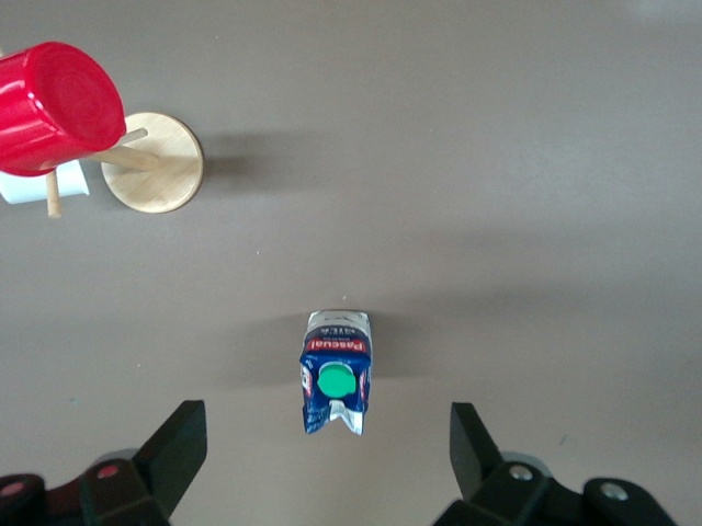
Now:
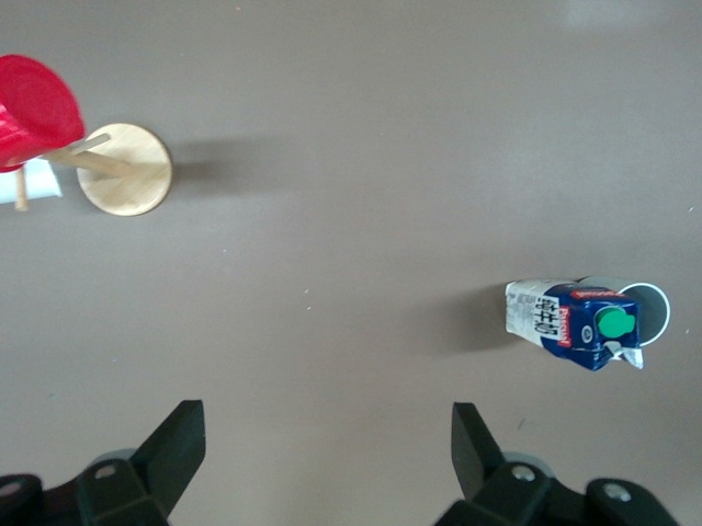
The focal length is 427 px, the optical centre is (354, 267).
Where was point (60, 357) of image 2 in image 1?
[83, 360]
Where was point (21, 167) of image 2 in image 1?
[54, 169]
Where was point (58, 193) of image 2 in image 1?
[86, 191]
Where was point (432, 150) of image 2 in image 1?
[484, 150]
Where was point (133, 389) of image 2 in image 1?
[158, 395]
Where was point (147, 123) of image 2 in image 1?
[178, 113]
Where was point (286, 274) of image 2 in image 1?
[323, 279]
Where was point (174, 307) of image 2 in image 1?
[203, 310]
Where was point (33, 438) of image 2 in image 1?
[54, 442]
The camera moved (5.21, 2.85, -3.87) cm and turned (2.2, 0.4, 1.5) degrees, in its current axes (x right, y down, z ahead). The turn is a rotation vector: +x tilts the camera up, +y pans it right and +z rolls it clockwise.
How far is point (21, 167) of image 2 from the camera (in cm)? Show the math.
Same point in image 1: (54, 169)
Lens distortion: small
Corrected for the turn = (54, 169) rotated by (-2.2, -0.4, -1.5) degrees = (50, 194)
Parallax in x = 50 - 21 = 29 px
Pixels from centre = 50 - 354 = -304 px
Depth = (focal length · move right - pixels from centre · move ahead) / parallax = (427 · 5.21 - (-304) · (-3.87)) / 29 = (2224.67 - 1176.48) / 29 = 1048.19 / 29 = 36.1 cm
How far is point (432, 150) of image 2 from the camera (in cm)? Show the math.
Same point in image 1: (484, 150)
Lens distortion: small
Corrected for the turn = (484, 150) rotated by (-2.2, -0.4, -1.5) degrees = (477, 164)
Parallax in x = 477 - 432 = 45 px
Pixels from centre = 477 - 354 = 123 px
Depth = (focal length · move right - pixels from centre · move ahead) / parallax = (427 · 5.21 - 123 · (-3.87)) / 45 = (2224.67 - (-476.01)) / 45 = 2700.68 / 45 = 60.0 cm
